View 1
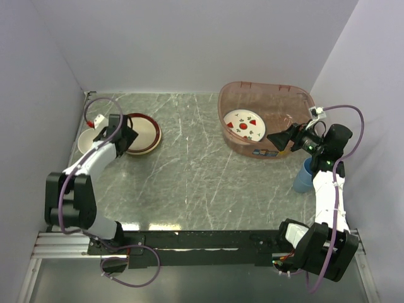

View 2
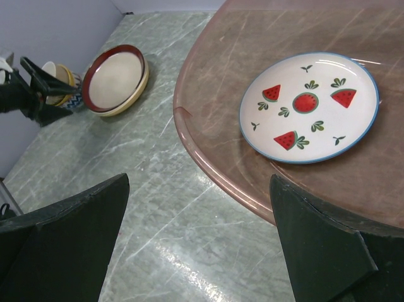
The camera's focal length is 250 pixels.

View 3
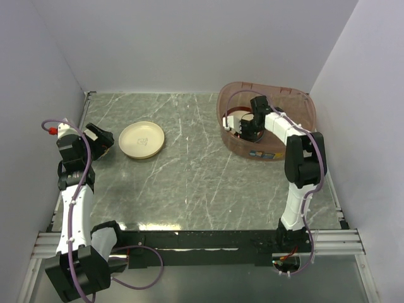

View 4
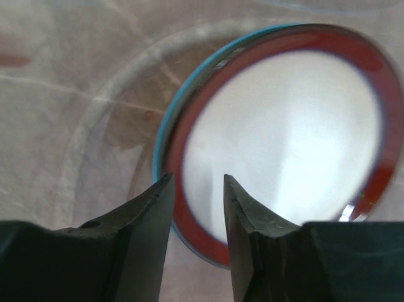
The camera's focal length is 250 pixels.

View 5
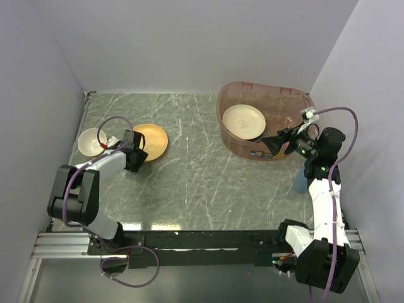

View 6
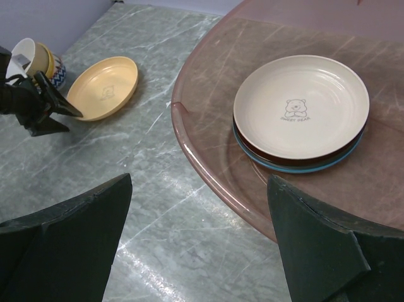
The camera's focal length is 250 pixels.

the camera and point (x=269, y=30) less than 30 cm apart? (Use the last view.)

No.

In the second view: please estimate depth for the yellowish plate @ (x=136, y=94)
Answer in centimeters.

59.8 cm.

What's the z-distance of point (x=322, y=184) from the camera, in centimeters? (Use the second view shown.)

34.6 cm.

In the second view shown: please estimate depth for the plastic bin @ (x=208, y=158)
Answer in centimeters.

26.6 cm.

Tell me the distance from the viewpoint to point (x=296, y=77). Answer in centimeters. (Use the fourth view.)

17.4 cm.

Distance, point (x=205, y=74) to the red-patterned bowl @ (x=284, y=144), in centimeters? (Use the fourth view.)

8.7 cm.

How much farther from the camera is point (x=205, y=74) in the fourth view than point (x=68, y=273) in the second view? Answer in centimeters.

6.2 cm.

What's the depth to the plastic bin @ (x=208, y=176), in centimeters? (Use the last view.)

24.6 cm.

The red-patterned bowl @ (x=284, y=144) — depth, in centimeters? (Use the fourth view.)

19.5 cm.

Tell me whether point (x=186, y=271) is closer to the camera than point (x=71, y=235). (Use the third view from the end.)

No.

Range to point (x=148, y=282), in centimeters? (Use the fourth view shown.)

8.9 cm.

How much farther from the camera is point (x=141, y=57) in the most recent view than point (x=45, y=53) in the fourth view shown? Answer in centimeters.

50.3 cm.

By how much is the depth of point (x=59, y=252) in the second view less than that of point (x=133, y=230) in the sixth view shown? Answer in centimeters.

33.8 cm.

